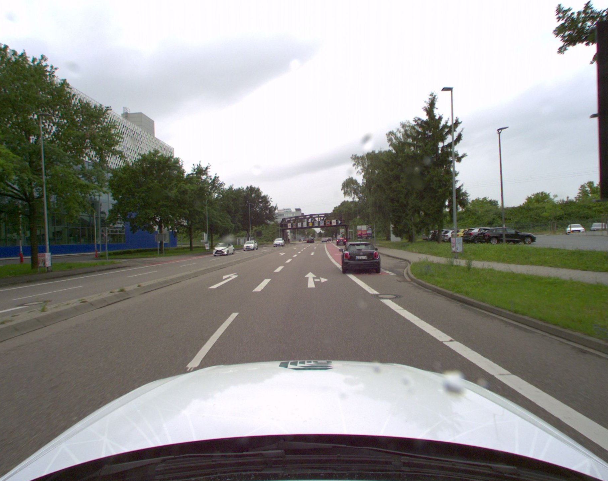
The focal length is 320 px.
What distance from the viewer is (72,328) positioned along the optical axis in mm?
5746

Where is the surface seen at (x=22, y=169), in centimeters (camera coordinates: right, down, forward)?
(-1787, -444, 2026)

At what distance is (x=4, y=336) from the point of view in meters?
5.15

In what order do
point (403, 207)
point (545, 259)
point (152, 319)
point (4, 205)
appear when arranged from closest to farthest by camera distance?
point (152, 319) → point (545, 259) → point (4, 205) → point (403, 207)

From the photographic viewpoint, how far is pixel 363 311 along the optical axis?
679 centimetres

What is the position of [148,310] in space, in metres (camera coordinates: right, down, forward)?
(-3.40, 1.52, 7.06)

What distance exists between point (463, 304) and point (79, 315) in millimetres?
8385

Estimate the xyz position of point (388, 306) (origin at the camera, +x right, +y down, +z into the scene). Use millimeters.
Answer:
(1901, 1451, 7240)

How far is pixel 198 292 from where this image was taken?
953 cm

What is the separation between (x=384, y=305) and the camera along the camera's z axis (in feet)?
24.1

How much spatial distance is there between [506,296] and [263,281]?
7.63m

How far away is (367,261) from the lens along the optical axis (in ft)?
44.4

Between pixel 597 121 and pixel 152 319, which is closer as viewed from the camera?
pixel 597 121

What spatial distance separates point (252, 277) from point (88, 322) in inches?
290

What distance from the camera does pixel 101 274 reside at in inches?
758

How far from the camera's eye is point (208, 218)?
52587 millimetres

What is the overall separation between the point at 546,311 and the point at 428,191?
77.5ft

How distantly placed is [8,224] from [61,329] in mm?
25678

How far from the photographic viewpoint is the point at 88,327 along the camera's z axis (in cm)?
581

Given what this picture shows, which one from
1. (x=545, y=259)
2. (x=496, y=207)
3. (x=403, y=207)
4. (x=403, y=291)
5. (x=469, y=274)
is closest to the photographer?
(x=403, y=291)

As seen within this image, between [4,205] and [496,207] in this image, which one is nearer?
[4,205]

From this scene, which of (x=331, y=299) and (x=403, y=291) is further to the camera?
(x=403, y=291)

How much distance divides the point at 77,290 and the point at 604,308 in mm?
14614
